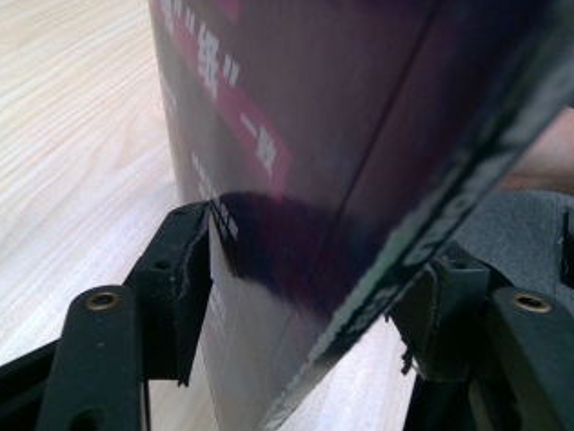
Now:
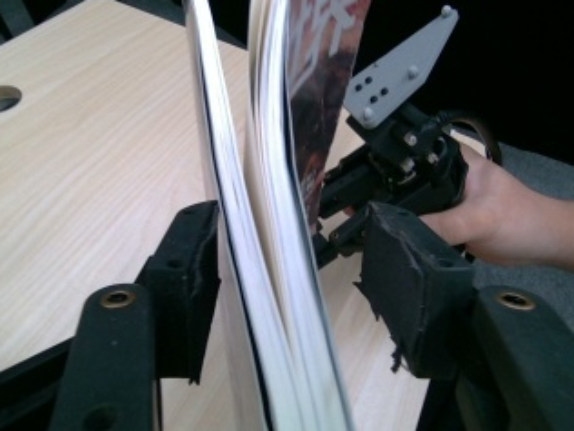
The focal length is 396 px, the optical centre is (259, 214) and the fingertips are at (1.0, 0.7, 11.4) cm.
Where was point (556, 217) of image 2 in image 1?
out of view
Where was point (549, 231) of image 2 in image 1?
[567, 137]
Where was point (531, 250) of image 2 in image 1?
[548, 162]
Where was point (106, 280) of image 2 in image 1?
[41, 210]
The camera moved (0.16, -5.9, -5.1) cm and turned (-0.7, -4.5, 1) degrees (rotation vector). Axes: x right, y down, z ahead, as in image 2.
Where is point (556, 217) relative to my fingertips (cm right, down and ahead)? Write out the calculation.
Match in image 1: out of view, so can't triangulate
Depth by eye ≈ 25.8 cm
Right of the camera ≈ 19.6 cm
Down from the camera ≈ 0.2 cm
Offset = (right, down, depth) − fingertips = (19.6, 0.2, 25.8) − (1.0, 0.7, 11.4) = (18.6, -0.5, 14.4) cm
Would the fingertips close on that exact spot? no
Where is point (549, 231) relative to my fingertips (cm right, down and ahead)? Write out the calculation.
Match in image 1: (567, 137)
Lens distortion: small
Without the rotation = (567, 137) rotated by (0.7, 4.5, -1) degrees = (620, 120)
Shift in y = 120 − 231 = -111 px
Pixels from centre = 120 − 214 = -94 px
Depth = (focal length × move down − pixels from centre × move ahead) / shift = (396 × (-5.9) − (-94) × (-5.1)) / (-111) = (-2336.4 − 479.4) / (-111) = -2815.8 / (-111) = 25.4 cm
Right of the camera ≈ 18.8 cm
Down from the camera ≈ 1.1 cm
Offset = (right, down, depth) − fingertips = (18.8, 1.1, 25.4) − (1.0, 0.7, 11.4) = (17.8, 0.4, 14.0) cm
Would the fingertips close on that exact spot? no
